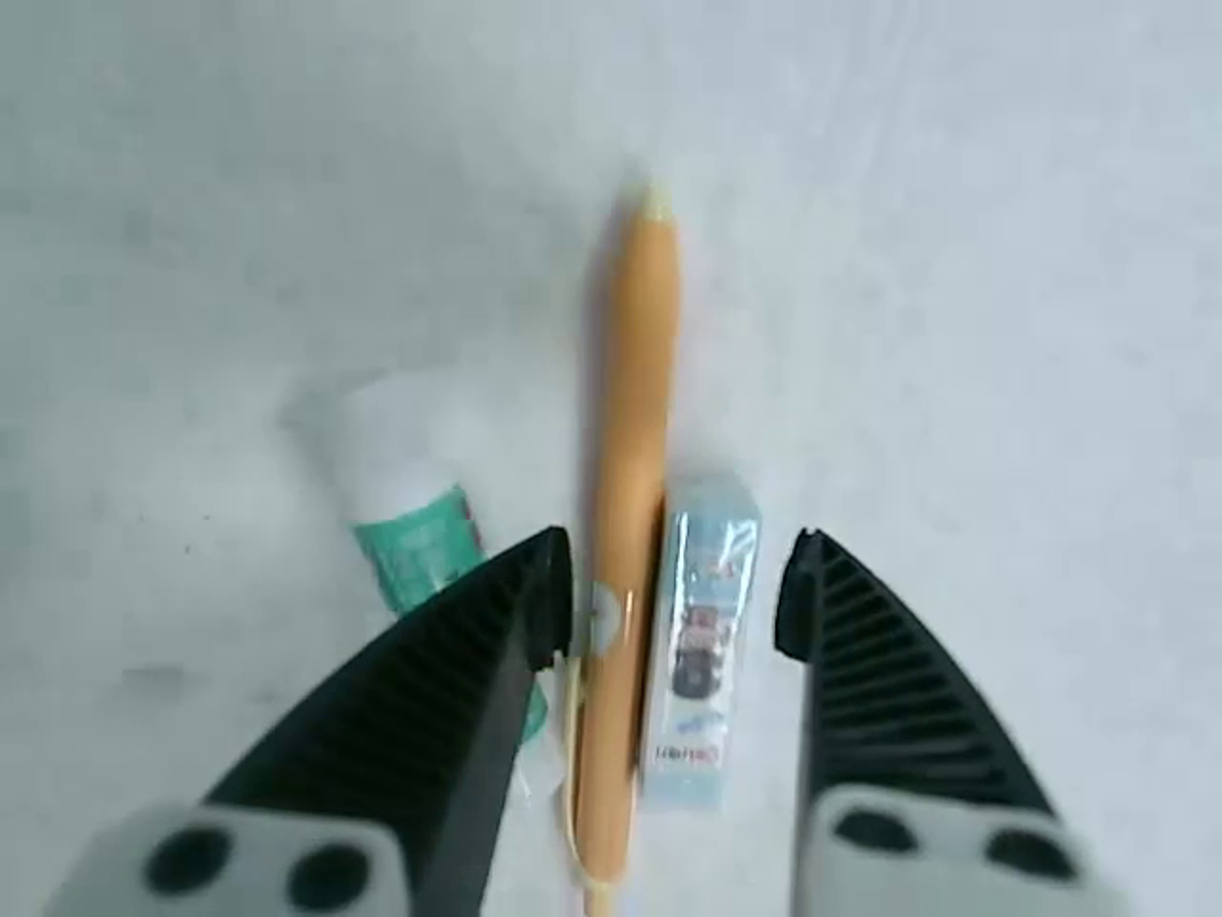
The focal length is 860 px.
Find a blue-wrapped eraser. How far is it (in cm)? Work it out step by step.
Position in the image: (697, 640)
Opposite edges: (680, 803), (718, 471)
Apparent size = sqrt((718 - 680)**2 + (803 - 471)**2) = 334 px
True size ~ 6.2 cm
Depth = focal length * true size / apparent size = 860 * 6.2 / 334 = 16.0 cm
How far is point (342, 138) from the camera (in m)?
0.14
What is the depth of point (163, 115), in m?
0.14
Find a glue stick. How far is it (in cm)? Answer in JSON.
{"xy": [411, 518], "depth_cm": 15.5}
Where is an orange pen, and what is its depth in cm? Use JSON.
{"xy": [629, 440], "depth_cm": 14.9}
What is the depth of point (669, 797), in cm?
15.9
